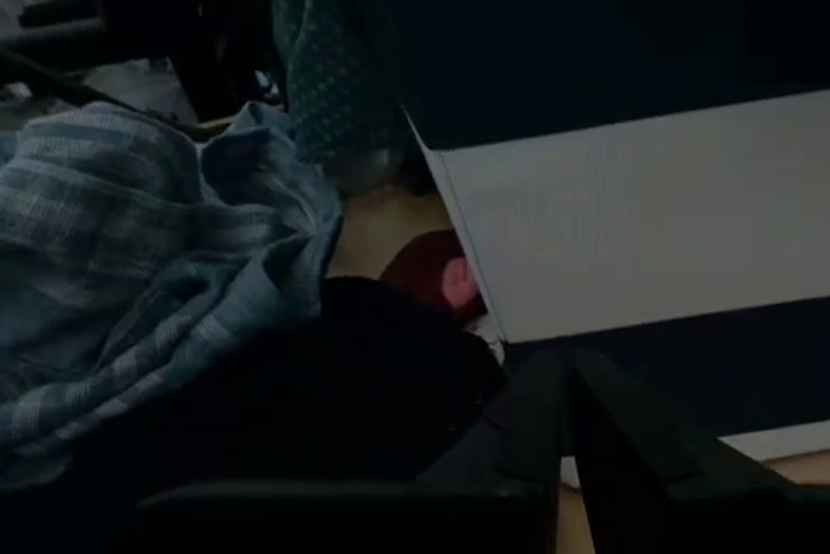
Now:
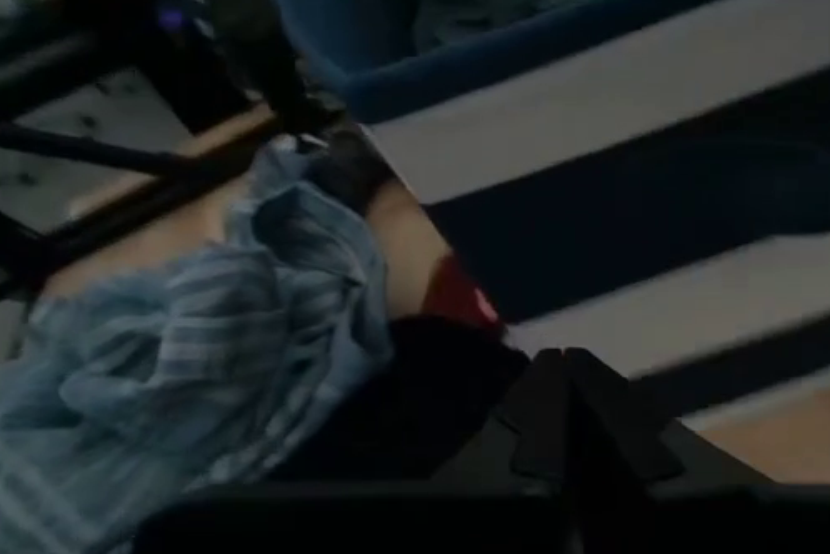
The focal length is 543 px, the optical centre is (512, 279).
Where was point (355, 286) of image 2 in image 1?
[297, 233]
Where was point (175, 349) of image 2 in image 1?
[0, 194]
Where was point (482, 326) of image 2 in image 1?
[441, 312]
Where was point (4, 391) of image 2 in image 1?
out of view
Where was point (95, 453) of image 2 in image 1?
out of view
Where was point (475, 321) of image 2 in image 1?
[435, 305]
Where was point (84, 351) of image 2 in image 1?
out of view
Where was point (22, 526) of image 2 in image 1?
out of view
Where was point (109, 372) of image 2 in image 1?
out of view
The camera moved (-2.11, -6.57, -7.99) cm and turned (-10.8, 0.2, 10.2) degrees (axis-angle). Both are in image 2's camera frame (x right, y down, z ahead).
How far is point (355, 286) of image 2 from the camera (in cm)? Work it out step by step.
In image 1: (297, 233)
Lens distortion: small
With the camera's turn undone = (297, 233) rotated by (10.8, -0.2, -10.2) degrees = (275, 168)
Shift in y = 168 − 286 = -118 px
Pixels from centre = 168 − 279 = -111 px
Depth = (focal length × move down − pixels from centre × move ahead) ÷ shift = (543 × (-6.57) − (-111) × (-7.99)) ÷ (-118) = (-3567.51 − 886.89) ÷ (-118) = -4454.4 ÷ (-118) = 37.7 cm
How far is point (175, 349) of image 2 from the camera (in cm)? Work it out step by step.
In image 1: (0, 194)
Lens distortion: small
With the camera's turn undone = (0, 194) rotated by (10.8, -0.2, -10.2) degrees = (-37, 183)
Shift in x = -37 − 175 = -212 px
Pixels from centre = -37 − 512 = -549 px
Depth = (focal length × move right − pixels from centre × move ahead) ÷ shift = (543 × (-2.11) − (-549) × (-7.99)) ÷ (-212) = (-1145.73 − 4386.51) ÷ (-212) = -5532.24 ÷ (-212) = 26.1 cm
